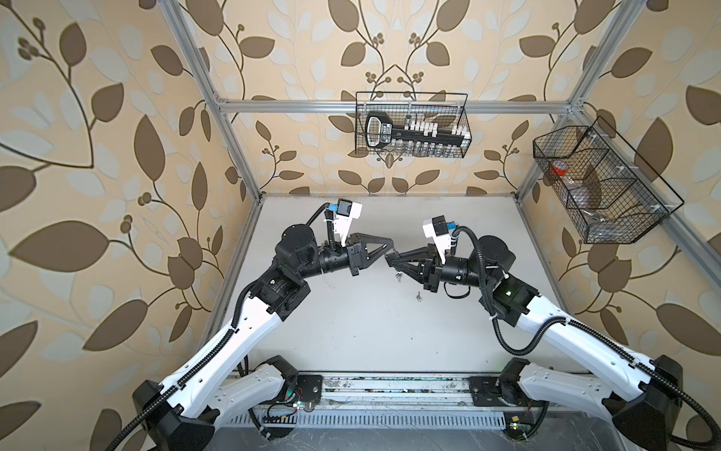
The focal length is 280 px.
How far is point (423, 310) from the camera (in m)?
0.90
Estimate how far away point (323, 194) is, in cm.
126.3
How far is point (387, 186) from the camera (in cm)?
123.6
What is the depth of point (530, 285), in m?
0.53
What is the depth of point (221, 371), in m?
0.42
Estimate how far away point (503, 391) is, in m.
0.67
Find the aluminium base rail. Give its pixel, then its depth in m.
(404, 401), 0.744 m
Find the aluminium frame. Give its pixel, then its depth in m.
(252, 215), 1.231 m
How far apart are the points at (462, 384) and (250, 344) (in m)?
0.60
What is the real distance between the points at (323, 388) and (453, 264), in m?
0.52
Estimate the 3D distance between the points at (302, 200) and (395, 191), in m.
0.42
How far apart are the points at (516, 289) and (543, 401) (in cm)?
28.5
